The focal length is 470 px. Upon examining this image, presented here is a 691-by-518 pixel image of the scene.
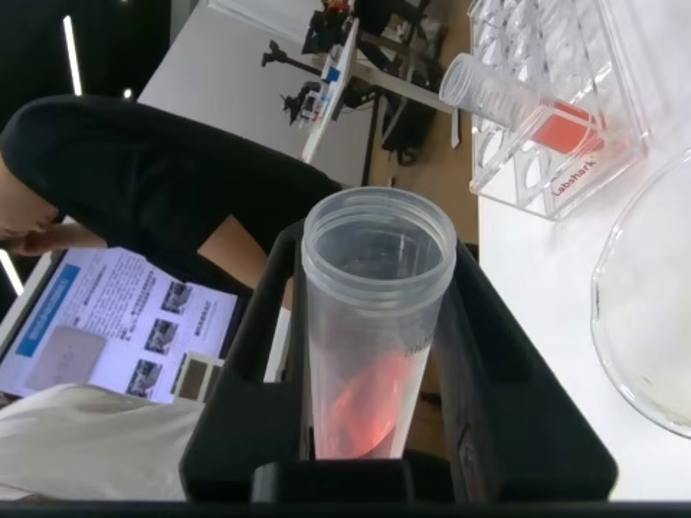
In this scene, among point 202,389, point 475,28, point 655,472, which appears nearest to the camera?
point 655,472

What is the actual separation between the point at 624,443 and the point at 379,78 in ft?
8.501

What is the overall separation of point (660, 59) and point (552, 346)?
197 mm

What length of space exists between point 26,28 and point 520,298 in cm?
472.9

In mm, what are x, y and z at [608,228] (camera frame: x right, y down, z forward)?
(166, -20, 299)

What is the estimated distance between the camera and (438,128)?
2914mm

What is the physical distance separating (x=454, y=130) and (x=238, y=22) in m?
2.973

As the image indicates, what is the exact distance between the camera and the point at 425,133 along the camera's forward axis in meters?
3.072

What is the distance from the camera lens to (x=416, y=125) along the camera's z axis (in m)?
2.978

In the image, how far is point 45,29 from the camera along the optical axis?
12.579ft

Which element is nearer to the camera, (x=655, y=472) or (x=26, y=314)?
(x=655, y=472)

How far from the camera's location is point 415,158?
3.147 meters

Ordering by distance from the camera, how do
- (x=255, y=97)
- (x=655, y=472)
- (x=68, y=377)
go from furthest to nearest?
(x=255, y=97) → (x=68, y=377) → (x=655, y=472)

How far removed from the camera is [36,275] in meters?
2.676

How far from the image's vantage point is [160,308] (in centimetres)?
284.6

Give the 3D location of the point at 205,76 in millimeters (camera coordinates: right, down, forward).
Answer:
(-1235, -1602, 4022)

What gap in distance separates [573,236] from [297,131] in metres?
3.969

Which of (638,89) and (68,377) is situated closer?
(638,89)

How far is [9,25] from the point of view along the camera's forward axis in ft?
11.588

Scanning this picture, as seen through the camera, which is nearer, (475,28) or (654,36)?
(654,36)

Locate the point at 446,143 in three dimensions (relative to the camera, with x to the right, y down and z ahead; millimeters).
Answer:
(576, -660, 2668)

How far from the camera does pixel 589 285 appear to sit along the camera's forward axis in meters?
0.299

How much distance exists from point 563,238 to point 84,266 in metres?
3.024
